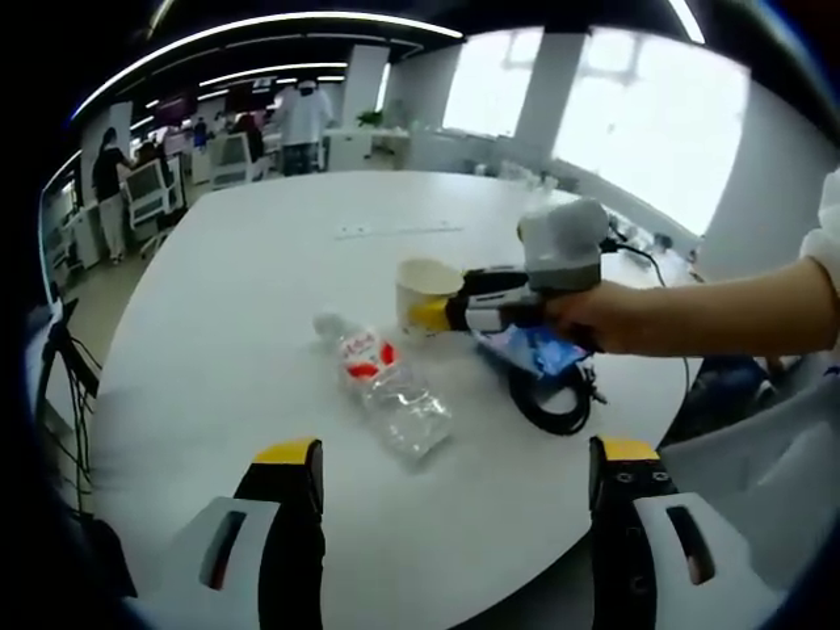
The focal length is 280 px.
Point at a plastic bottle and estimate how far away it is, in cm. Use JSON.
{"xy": [410, 419], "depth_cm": 21.9}
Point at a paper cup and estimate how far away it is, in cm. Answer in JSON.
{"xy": [424, 278], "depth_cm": 29.4}
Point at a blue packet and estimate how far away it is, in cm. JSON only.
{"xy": [534, 351], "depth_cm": 28.4}
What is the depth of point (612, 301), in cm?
20.5
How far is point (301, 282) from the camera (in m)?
0.367
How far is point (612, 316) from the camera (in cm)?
20.6
